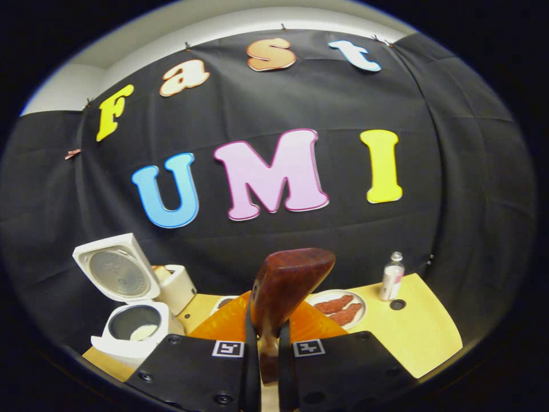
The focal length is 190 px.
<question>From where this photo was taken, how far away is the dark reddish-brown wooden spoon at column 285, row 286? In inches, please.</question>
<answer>It's about 2.6 in away.</answer>
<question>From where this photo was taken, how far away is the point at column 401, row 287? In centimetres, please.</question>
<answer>Its depth is about 44.3 cm.</answer>
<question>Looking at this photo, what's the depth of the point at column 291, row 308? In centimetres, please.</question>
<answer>It's about 7.2 cm away.</answer>
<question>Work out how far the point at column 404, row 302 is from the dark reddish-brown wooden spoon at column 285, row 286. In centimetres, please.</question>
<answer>Roughly 57.7 cm.</answer>
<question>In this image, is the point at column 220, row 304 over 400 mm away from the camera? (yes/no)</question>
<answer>yes</answer>
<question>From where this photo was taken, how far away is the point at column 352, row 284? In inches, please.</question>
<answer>Approximately 25.7 in.</answer>
